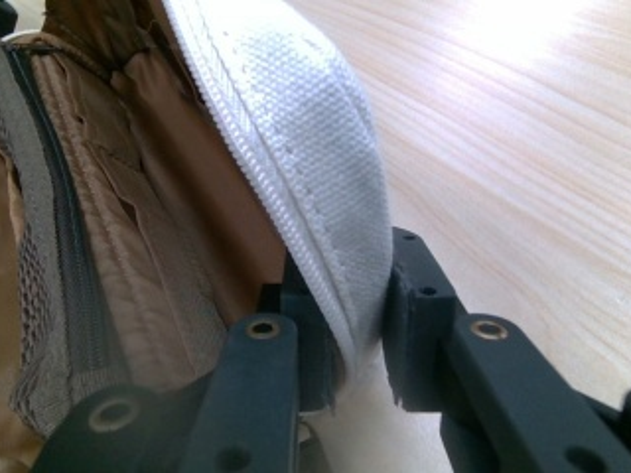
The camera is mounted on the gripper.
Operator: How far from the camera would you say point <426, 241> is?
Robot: about 0.172 meters
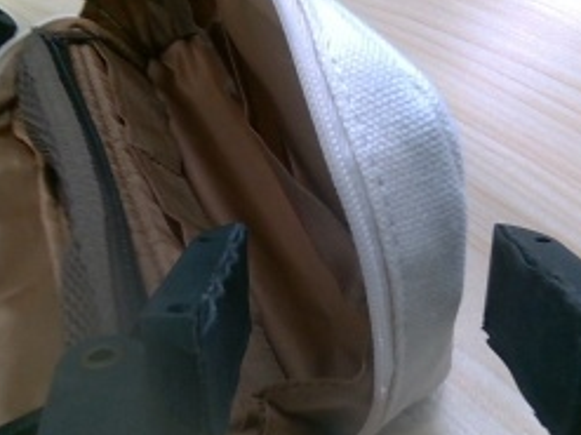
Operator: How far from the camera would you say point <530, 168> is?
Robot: about 0.204 meters
